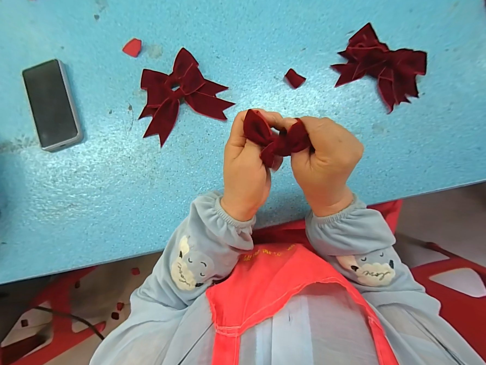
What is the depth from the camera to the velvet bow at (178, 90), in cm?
37.5
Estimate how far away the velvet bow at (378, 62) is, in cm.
35.7
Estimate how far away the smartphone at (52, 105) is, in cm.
39.1
